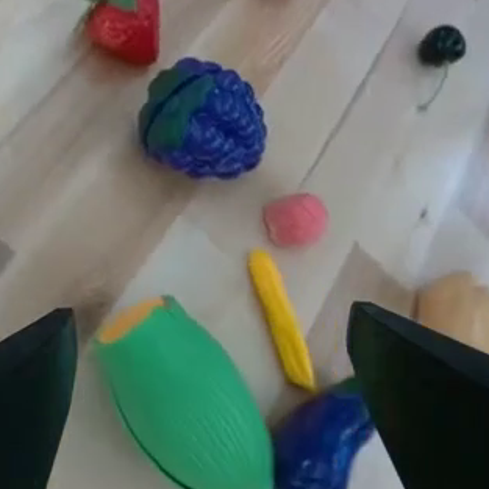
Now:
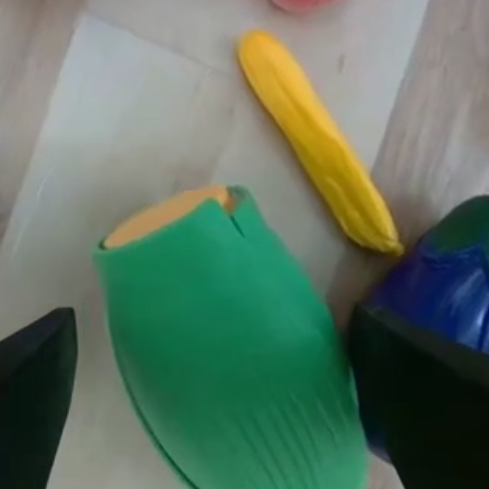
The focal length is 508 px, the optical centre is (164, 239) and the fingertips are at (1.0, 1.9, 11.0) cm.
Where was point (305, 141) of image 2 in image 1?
[275, 313]
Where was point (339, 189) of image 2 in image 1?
[287, 344]
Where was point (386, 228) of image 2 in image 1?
[308, 374]
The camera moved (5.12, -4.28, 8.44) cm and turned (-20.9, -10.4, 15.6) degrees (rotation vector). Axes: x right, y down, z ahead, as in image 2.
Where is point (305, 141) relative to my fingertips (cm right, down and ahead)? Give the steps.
In image 1: (275, 313)
Lens distortion: small
With the camera's turn undone = (275, 313) rotated by (20.9, 10.4, -15.6) degrees = (372, 76)
Parallax in x = 372 − 305 = 67 px
Pixels from centre = 372 − 164 = 208 px
Depth = (focal length × move right − pixels from centre × move ahead) ÷ parallax = (508 × 5.12 − 208 × 8.44) ÷ 67 = (2600.96 − 1755.52) ÷ 67 = 845.44 ÷ 67 = 12.6 cm
Right of the camera = (x − centre x) × depth ÷ focal length = (305 − 164) × 12.6 ÷ 508 = 3.5 cm
Down from the camera = (y − centre y) × depth ÷ focal length = (141 − 239) × 12.6 ÷ 508 = -2.4 cm
Offset = (right, down, depth) − fingertips = (3.5, -2.4, 12.6) − (1.0, 1.9, 11.0) = (2.5, -4.3, 1.6) cm
Is that point where the fingertips would close? no
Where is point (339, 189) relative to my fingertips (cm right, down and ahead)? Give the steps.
In image 1: (287, 344)
Lens distortion: small
With the camera's turn undone = (287, 344) rotated by (20.9, 10.4, -15.6) degrees = (391, 106)
Parallax in y = 106 − 189 = -83 px
Pixels from centre = 106 − 239 = -133 px
Depth = (focal length × move down − pixels from centre × move ahead) ÷ parallax = (508 × (-4.28) − (-133) × 8.44) ÷ (-83) = (-2174.24 − (-1122.52)) ÷ (-83) = -1051.72 ÷ (-83) = 12.7 cm
Right of the camera = (x − centre x) × depth ÷ focal length = (339 − 164) × 12.7 ÷ 508 = 4.4 cm
Down from the camera = (y − centre y) × depth ÷ focal length = (189 − 239) × 12.7 ÷ 508 = -1.2 cm
Offset = (right, down, depth) − fingertips = (4.4, -1.2, 12.7) − (1.0, 1.9, 11.0) = (3.4, -3.1, 1.7) cm
Is that point where the fingertips would close? no
